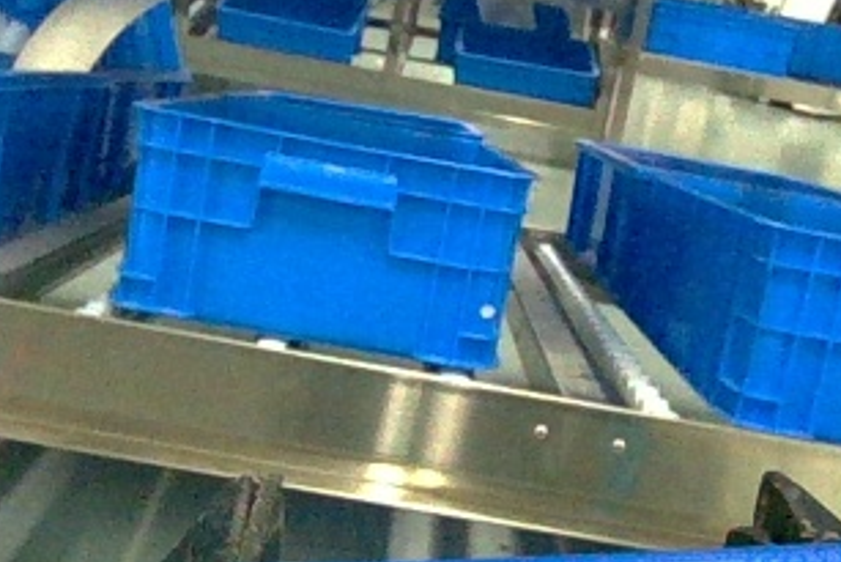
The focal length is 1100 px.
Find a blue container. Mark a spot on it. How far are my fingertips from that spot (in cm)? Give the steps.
Where the fingertips would meet: at (515, 487), depth: about 10.0 cm
Blue container: at (316, 220), depth: about 83.8 cm
Ahead = object depth - fingertip depth = 83.8 - 10.0 = 73.8 cm
Right of the fingertips: about -8.7 cm
Down from the fingertips: about -3.6 cm
Distance = sqrt(ahead^2 + right^2 + down^2) = sqrt(73.8^2 + (-8.7)^2 + (-3.6)^2) = 74.4 cm
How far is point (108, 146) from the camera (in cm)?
127.7
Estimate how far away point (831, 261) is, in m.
0.809
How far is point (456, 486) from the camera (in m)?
0.765
